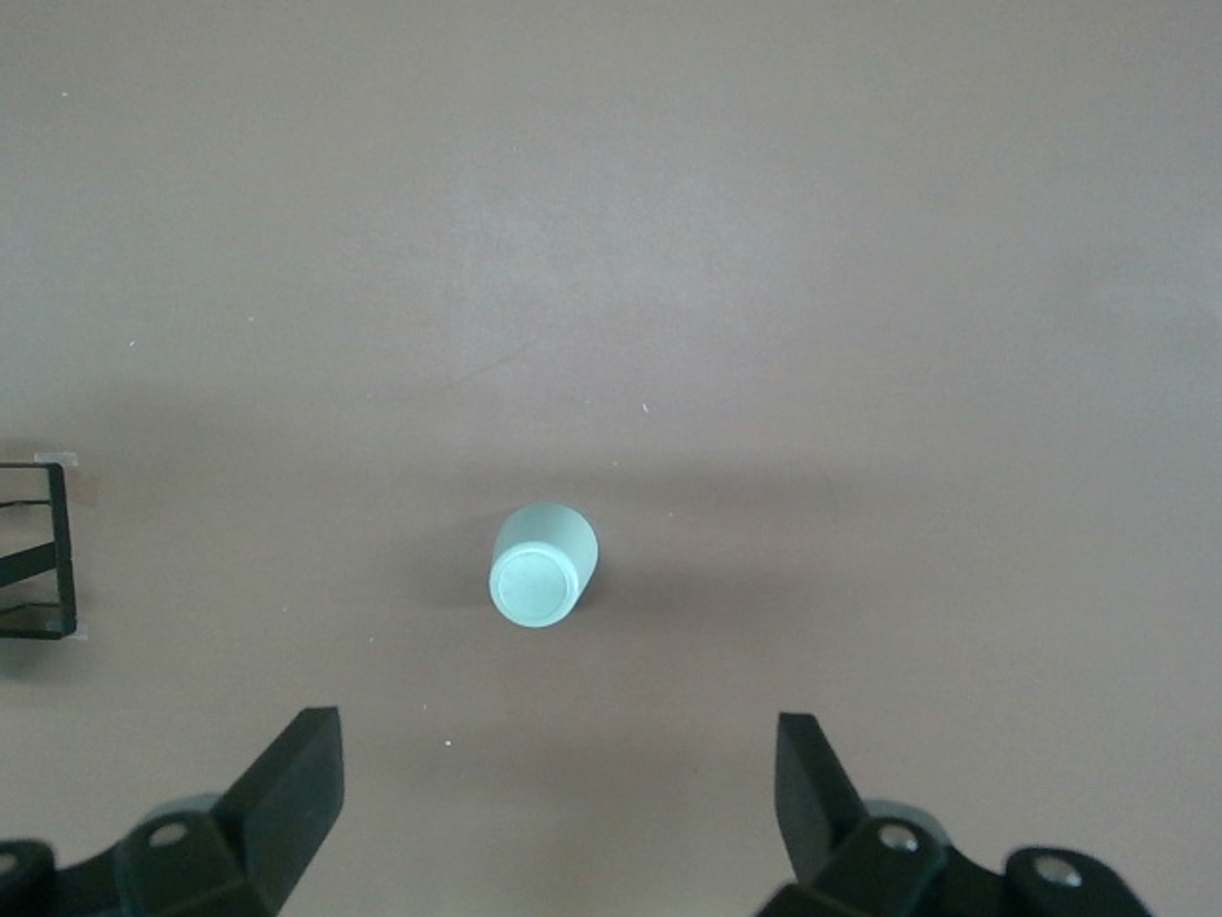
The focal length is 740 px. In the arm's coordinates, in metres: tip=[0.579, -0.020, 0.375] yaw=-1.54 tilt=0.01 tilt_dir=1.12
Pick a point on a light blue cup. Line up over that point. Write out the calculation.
Light blue cup: pixel (545, 554)
Where the gripper would land: (601, 485)
Offset right in the picture ≈ -0.034 m
Offset up in the picture ≈ -0.031 m
Picture right, in the arm's axes = (cos(yaw), sin(yaw)) = (cos(-1.54), sin(-1.54)) = (0.031, -1.000)
Picture up, in the arm's axes = (-sin(yaw), cos(yaw)) = (1.000, 0.031)
Move = offset right × picture right + offset up × picture up = -0.034 × (0.031, -1.000) + (-0.031) × (1.000, 0.031) = (-0.032, 0.033) m
Target = tip + move = (0.579, -0.020) + (-0.032, 0.033) = (0.547, 0.013) m
Length of the move = √((-0.032)² + 0.033²) = 0.046 m
Already lined up (within 0.02 m)? 0.046 ≥ 0.02, so no
